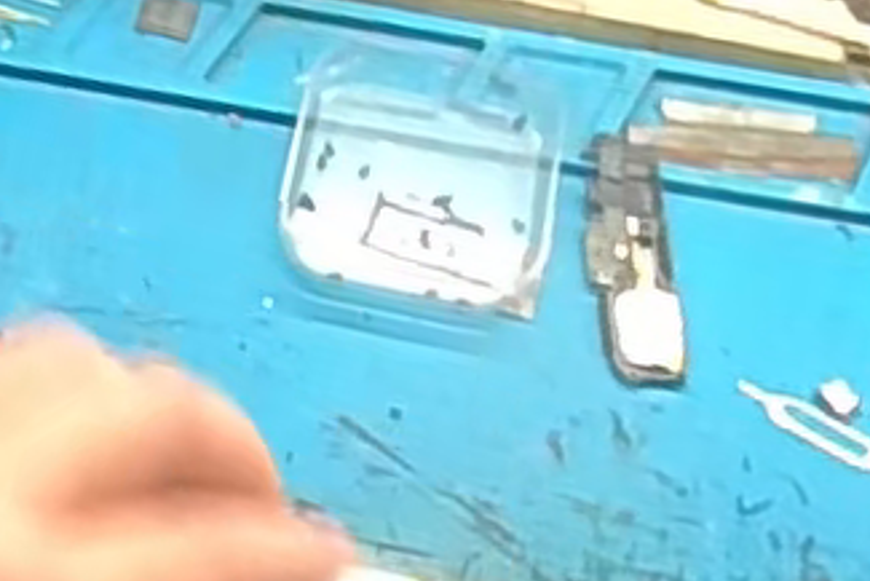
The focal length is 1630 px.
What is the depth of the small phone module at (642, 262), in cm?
39.0
